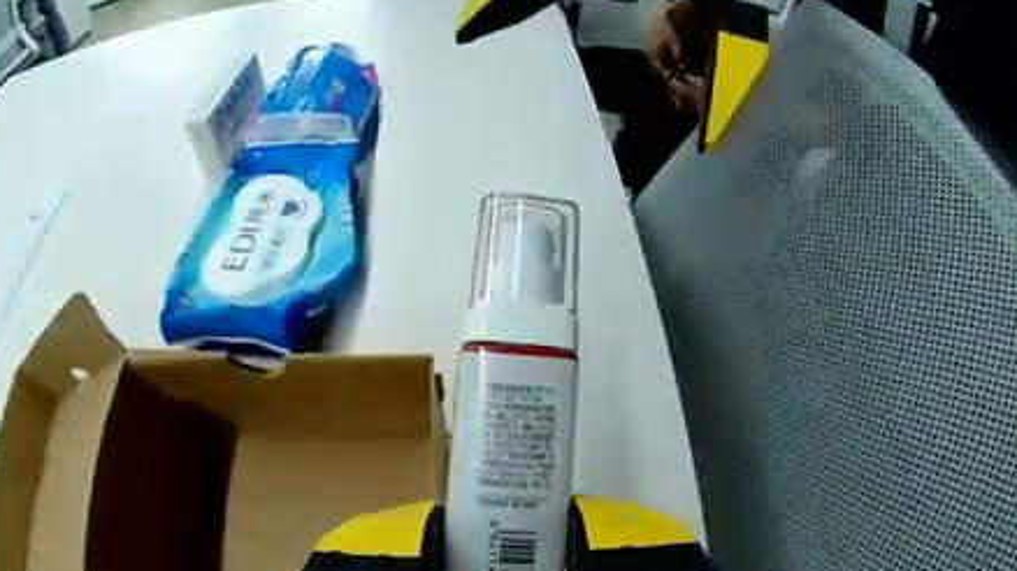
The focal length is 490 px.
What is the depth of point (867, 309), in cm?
20.8
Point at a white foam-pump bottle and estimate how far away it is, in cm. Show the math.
Position in the image: (518, 430)
Edges: (451, 433), (572, 442)
Size in pixels = √((572 − 451)² + (442 − 433)²) = 121 px
True size ≈ 2.6 cm
Distance = focal length × true size ÷ size in pixels = 490 × 2.6 ÷ 121 = 10.5 cm
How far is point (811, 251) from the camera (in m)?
0.25
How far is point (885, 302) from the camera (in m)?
0.20
